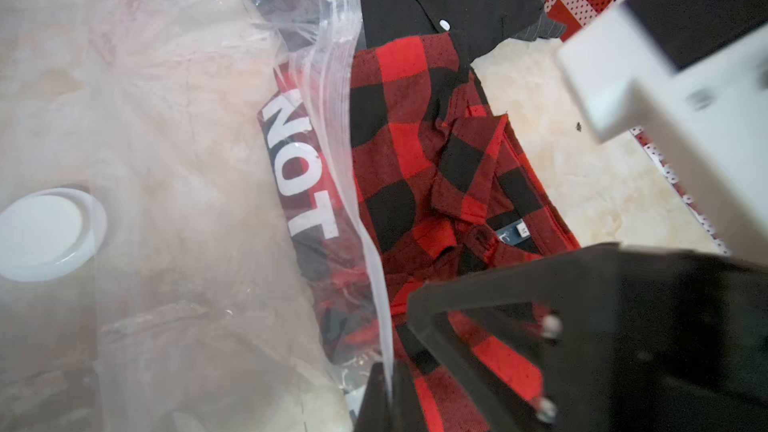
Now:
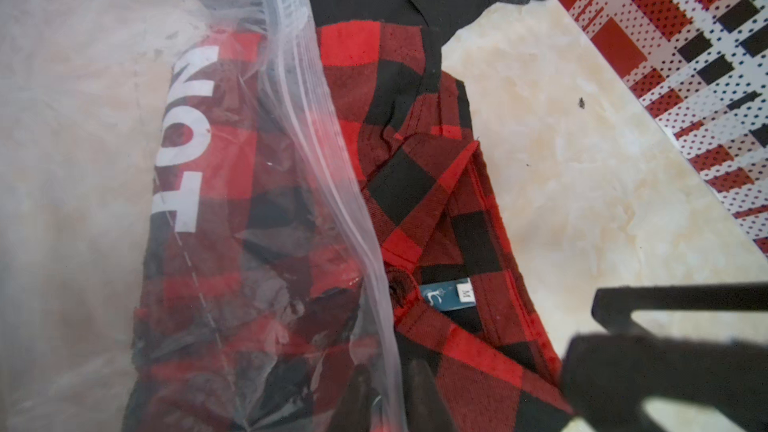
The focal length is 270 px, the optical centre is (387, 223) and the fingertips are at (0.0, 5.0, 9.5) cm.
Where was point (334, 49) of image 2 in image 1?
[390, 66]
